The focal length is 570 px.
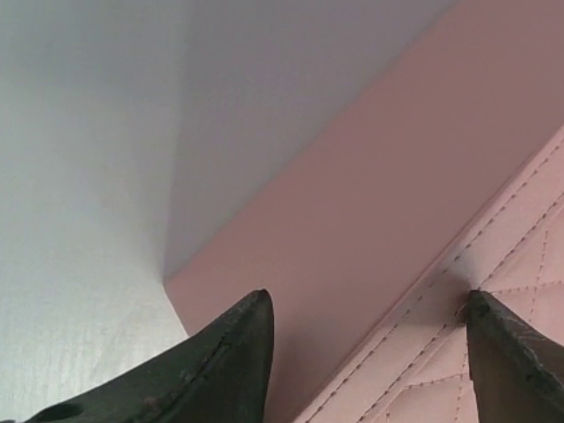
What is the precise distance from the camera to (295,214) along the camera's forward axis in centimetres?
19.3

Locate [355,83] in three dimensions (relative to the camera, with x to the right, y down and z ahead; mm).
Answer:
(30, -51, 228)

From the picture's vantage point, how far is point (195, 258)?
220 millimetres

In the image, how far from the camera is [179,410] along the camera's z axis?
0.259 ft

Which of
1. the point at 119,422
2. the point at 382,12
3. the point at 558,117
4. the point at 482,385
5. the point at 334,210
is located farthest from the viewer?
the point at 382,12

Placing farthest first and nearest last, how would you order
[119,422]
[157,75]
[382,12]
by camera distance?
[382,12], [157,75], [119,422]

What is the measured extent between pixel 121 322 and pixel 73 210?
4.6cm

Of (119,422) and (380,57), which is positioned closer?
(119,422)

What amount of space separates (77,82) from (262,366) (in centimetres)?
11.5

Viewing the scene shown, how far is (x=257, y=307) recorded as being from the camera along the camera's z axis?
0.130 metres

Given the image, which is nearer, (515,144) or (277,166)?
(515,144)

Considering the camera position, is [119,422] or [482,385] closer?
[119,422]

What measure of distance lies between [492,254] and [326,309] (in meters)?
0.045

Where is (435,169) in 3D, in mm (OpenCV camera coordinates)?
(45, -12, 161)

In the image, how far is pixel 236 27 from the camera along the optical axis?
0.206 m

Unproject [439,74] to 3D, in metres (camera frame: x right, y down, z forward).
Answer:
(0.057, -0.049, 0.199)

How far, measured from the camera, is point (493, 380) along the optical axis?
10.5cm

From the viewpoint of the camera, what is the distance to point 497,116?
0.159 meters

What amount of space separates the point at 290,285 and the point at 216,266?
4.6 centimetres

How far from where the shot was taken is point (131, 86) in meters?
0.199

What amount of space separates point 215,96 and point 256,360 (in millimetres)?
114

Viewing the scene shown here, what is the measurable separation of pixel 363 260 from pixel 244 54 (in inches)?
3.80

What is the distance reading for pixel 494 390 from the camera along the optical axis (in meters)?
0.105
